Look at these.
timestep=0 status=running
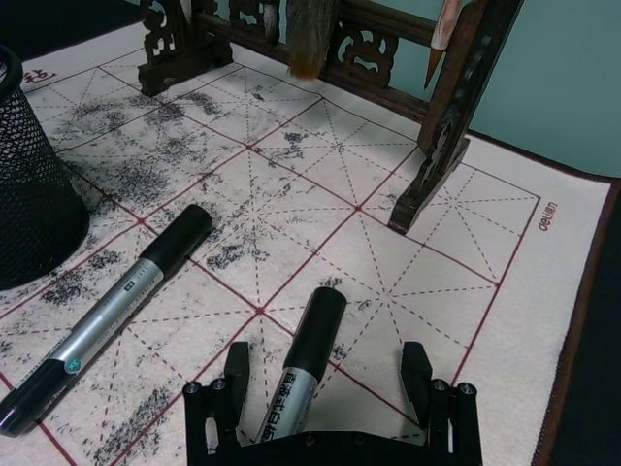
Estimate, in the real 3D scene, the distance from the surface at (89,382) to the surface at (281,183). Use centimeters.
The vector from the surface at (89,382) to the surface at (281,183) has a length of 16.1 cm.
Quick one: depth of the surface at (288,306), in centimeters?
Seen from the camera, the surface at (288,306) lies at a depth of 20.5 cm.
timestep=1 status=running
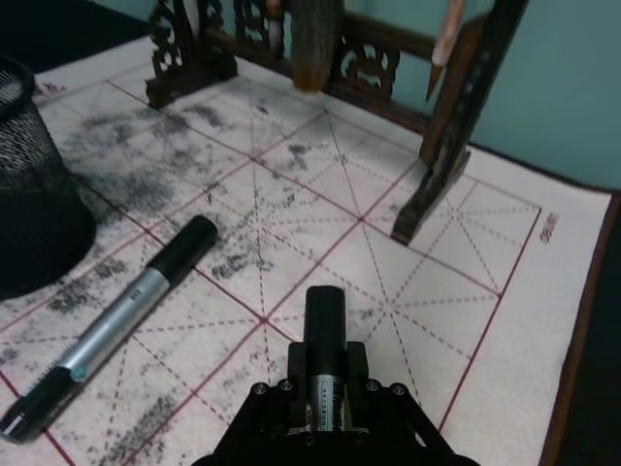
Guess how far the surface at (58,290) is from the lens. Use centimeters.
Judging by eye, the surface at (58,290) is 20.8 cm from the camera.
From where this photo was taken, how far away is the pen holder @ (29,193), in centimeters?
The pen holder @ (29,193) lies at roughly 18.1 cm from the camera.
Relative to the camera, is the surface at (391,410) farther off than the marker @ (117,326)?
nope
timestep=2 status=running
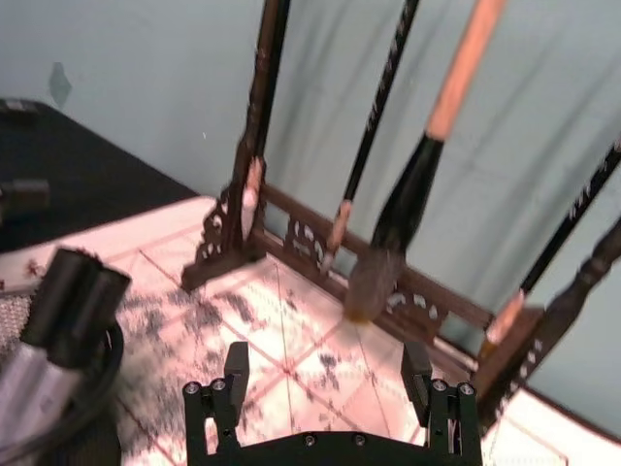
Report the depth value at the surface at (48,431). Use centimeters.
Along the camera's viewing axis, the surface at (48,431) is 17.6 cm out.
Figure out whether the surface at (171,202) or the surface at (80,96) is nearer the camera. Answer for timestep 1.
Between the surface at (80,96) and the surface at (171,202), the one that comes first in depth is the surface at (171,202).
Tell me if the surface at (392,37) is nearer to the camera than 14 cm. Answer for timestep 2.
nope
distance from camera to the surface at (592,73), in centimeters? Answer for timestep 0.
From the lens, the surface at (592,73) is about 26.9 cm away.
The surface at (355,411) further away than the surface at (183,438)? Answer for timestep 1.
nope
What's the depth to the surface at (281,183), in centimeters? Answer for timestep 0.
The surface at (281,183) sits 26.7 cm from the camera.
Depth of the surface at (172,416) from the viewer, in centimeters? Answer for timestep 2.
Along the camera's viewing axis, the surface at (172,416) is 25.8 cm out.
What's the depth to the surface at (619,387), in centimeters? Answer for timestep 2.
The camera is separated from the surface at (619,387) by 30.1 cm.
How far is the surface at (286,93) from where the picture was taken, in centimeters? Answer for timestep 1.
The camera is separated from the surface at (286,93) by 37.1 cm.
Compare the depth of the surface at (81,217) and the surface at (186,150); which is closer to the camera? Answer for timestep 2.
Of the surface at (81,217) and the surface at (186,150), the lower depth value goes to the surface at (81,217).
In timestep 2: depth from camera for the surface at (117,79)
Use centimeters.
From the lens, the surface at (117,79) is about 55.9 cm away.
